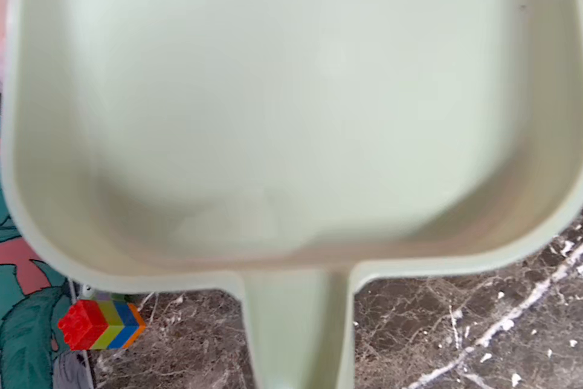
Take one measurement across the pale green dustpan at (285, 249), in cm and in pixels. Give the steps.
Physical size ≈ 9.3 cm
Edges: (35, 249), (536, 249)
Size in pixels = 536 - 35 = 501 px
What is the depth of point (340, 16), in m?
0.105
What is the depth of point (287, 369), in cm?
7.8
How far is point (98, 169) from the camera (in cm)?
10.4
